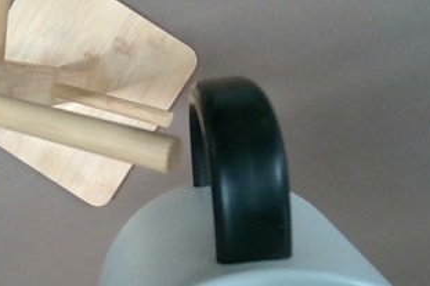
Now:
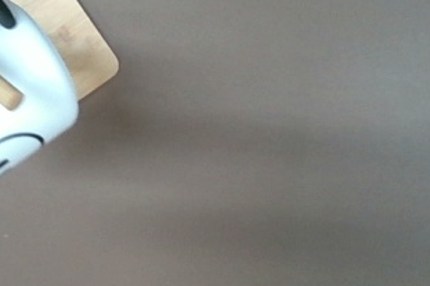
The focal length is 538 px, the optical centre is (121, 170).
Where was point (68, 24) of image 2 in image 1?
[121, 33]
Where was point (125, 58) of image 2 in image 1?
[199, 43]
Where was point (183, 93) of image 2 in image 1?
[282, 54]
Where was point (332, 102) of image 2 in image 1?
out of view
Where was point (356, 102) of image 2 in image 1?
out of view
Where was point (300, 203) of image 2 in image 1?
out of view
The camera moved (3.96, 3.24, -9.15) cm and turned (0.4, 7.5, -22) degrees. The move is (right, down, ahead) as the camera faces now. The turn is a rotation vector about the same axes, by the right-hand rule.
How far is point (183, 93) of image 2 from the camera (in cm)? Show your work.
In image 1: (282, 54)
Lens distortion: small
Corrected for the turn = (282, 54) rotated by (-0.4, -7.5, 22) degrees = (239, 115)
Shift in x = 239 - 183 = 56 px
Pixels from centre = 239 - 121 = 118 px
Depth = (focal length * move right - pixels from centre * move ahead) / shift = (538 * 3.96 - 118 * (-9.15)) / 56 = (2130.48 - (-1079.7)) / 56 = 3210.18 / 56 = 57.3 cm
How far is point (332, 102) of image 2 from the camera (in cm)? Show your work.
In image 1: out of view, so can't triangulate
Estimated depth ≈ 55.9 cm
